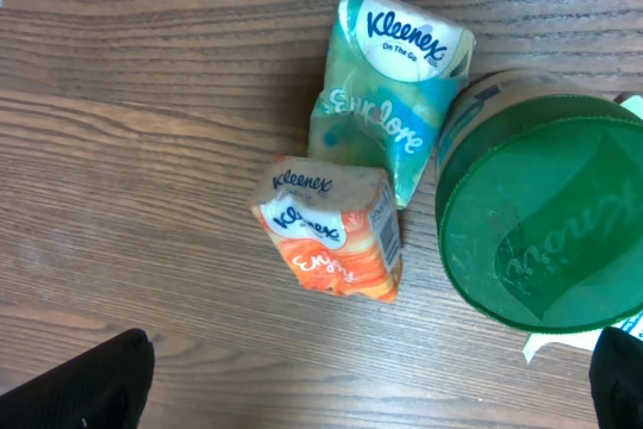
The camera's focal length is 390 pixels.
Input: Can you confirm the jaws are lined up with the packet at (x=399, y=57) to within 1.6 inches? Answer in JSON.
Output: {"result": false}
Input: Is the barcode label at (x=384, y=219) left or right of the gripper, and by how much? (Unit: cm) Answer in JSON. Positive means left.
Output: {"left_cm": -1.0}
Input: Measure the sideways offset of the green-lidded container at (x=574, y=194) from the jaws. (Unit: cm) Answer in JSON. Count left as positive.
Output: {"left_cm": -5.3}
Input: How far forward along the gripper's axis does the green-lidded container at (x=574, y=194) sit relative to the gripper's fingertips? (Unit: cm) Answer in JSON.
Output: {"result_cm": 1.6}
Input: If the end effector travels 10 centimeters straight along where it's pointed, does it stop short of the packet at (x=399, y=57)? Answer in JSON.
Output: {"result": false}
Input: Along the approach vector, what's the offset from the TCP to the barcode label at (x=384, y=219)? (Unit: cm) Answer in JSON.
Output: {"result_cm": 7.1}
